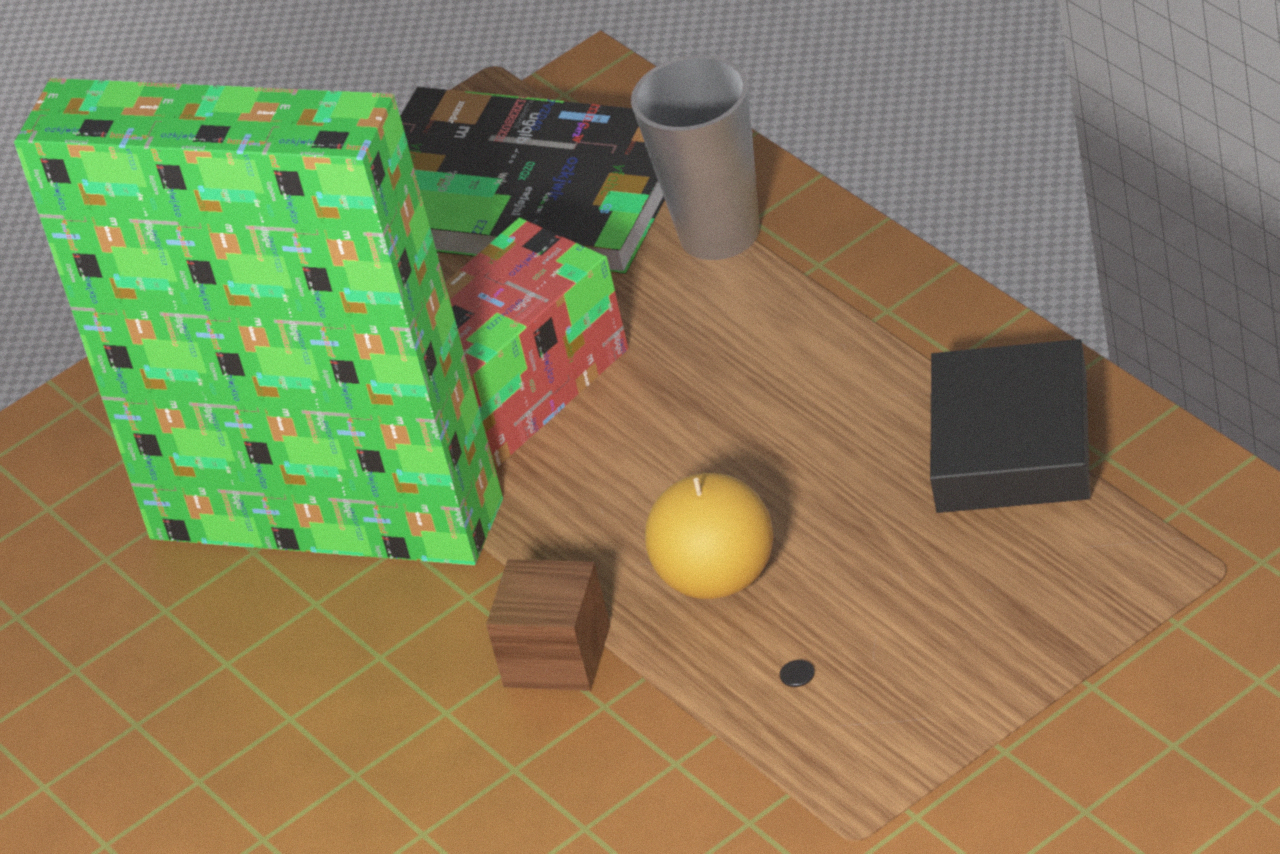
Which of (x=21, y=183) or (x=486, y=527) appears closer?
(x=486, y=527)

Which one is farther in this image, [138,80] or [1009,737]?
[138,80]

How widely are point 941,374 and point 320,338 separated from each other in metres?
0.345

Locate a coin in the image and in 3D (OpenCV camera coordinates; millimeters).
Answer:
(797, 673), at (82, 128, 2421)

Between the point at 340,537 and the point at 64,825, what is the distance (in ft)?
0.741

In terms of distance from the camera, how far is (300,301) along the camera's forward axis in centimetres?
241.7

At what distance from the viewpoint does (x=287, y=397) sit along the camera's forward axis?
2.472 meters

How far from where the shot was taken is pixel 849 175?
4.106 metres

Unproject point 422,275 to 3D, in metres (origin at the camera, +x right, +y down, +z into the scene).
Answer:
(-0.113, -0.079, 2.421)

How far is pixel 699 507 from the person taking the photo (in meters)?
2.438

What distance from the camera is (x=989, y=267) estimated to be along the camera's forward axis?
13.071ft

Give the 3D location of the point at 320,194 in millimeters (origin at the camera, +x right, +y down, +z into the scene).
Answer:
(-161, -117, 2358)

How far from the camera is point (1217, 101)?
3037 mm

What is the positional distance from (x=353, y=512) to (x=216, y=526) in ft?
0.287

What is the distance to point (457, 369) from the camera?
247.9 centimetres

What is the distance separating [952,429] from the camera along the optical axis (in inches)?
98.34

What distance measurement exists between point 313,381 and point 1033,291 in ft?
5.183

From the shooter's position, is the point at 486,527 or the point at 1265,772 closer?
the point at 1265,772
